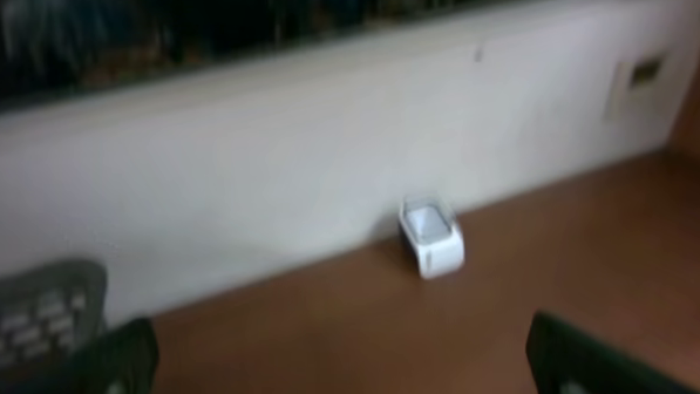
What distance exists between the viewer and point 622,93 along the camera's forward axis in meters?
0.840

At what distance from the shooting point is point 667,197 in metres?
0.803

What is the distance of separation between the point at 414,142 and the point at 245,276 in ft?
1.356

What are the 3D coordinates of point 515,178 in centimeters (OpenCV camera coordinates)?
(37.1, -4.1, 85.8)

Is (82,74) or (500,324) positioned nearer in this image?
(82,74)

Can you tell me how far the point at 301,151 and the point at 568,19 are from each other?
21.56 inches

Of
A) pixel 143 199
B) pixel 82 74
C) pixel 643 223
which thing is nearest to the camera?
pixel 82 74

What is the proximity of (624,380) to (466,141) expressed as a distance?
73.3 centimetres

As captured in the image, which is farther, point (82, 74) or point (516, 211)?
point (516, 211)

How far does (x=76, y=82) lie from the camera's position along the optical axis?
517mm

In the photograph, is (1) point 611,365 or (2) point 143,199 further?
(2) point 143,199

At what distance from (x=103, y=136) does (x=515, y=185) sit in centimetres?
80.2

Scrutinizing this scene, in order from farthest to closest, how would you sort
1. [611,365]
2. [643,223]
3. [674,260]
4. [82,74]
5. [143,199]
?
[643,223]
[674,260]
[143,199]
[82,74]
[611,365]

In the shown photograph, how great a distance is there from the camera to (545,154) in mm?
850

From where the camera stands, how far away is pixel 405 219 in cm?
71.1

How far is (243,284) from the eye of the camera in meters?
0.734

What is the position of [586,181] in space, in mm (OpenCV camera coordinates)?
(550, -37, 885)

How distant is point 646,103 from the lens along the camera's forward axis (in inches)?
34.77

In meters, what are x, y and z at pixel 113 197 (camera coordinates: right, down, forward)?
(-0.365, 0.001, 0.578)

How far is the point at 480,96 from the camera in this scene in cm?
71.9

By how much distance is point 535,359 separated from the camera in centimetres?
9.2

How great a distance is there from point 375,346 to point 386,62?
0.454 metres

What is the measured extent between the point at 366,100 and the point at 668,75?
0.735 metres
